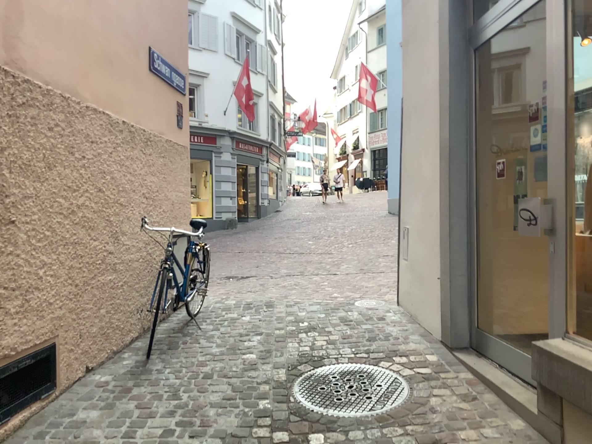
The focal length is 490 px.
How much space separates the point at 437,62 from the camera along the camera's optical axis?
12.0ft

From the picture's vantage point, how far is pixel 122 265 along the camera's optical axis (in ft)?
12.4

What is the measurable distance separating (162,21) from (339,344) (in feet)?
11.0

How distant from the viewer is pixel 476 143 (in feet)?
11.6

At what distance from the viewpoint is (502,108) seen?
3596 mm

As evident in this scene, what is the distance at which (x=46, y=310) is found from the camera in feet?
9.30

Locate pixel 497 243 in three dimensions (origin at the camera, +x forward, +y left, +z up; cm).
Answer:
(360, -151, -15)

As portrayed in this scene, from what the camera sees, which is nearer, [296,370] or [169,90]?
[296,370]

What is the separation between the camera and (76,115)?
3166mm

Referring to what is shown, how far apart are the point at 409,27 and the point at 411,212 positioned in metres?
1.67

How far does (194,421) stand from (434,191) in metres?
2.36

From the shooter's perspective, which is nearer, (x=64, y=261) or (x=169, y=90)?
(x=64, y=261)

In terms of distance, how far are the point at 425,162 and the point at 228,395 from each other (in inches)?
92.7

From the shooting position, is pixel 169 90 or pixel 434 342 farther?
pixel 169 90

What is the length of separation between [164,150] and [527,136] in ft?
10.3

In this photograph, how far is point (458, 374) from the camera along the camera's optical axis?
307 cm

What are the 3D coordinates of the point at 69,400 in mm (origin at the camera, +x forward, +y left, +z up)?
(2871, 1299, -1042)

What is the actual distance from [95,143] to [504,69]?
2.98 meters

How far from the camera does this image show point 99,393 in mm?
2963

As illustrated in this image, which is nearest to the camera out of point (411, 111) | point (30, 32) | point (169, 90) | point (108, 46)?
point (30, 32)

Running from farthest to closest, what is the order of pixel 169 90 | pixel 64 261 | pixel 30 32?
pixel 169 90
pixel 64 261
pixel 30 32

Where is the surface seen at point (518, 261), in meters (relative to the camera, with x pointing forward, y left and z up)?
(3.62, -1.68, -0.29)

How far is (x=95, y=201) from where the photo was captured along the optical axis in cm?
338
